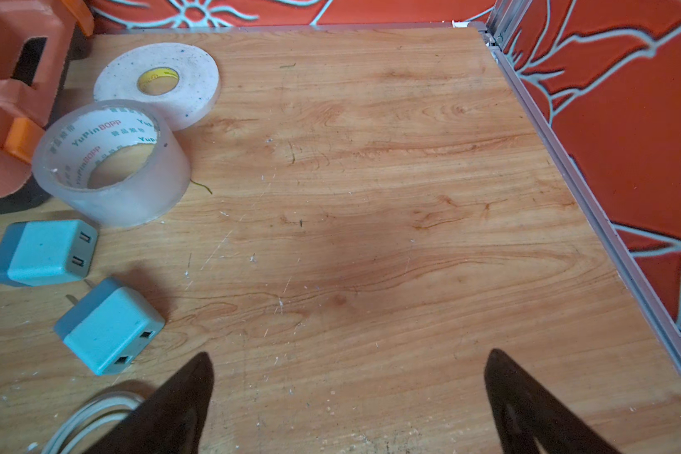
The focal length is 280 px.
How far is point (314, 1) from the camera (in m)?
0.396
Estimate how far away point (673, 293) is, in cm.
28.9
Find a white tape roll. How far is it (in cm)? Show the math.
Pixel: (158, 83)
Endpoints: (112, 60), (216, 101)
Span in pixels = sqrt((216 - 112)^2 + (101 - 60)^2) = 112 px
True span: about 12.6 cm
Depth = focal length * true span / span in pixels = 280 * 12.6 / 112 = 31.5 cm
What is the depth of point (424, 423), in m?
0.198
